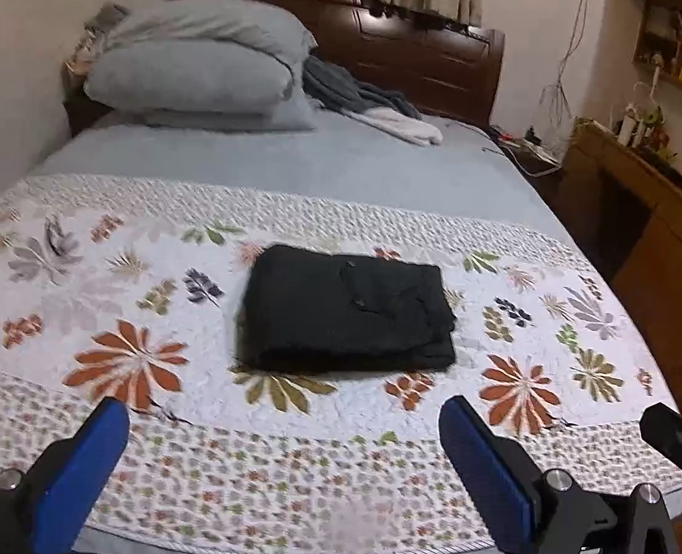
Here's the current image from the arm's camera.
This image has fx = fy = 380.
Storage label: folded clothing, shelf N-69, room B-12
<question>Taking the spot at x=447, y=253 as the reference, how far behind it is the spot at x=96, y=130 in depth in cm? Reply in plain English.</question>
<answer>Relative to the spot at x=447, y=253, the spot at x=96, y=130 is further back by 23.4 cm.</answer>
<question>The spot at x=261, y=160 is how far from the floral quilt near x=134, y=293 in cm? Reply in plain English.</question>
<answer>A string stretched from the floral quilt near x=134, y=293 to the spot at x=261, y=160 would measure 64.0 cm.</answer>
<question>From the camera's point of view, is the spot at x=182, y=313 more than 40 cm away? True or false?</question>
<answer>True.</answer>
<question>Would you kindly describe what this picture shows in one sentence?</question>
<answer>A robot gripper is open in front of a bed with a leaf-patterned cover, on which lies a folded black cloth item, with grey pillows and a dark wooden headboard behind it.</answer>
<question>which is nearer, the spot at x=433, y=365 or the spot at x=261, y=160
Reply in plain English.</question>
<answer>Of the spot at x=433, y=365 and the spot at x=261, y=160, the one in front from the camera's view is the spot at x=433, y=365.</answer>
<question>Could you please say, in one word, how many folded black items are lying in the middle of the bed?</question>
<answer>One</answer>
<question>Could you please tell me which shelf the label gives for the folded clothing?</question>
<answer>Shelf N-69</answer>
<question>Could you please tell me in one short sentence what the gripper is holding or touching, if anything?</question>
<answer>The gripper doesn't appear to be holding anything.</answer>
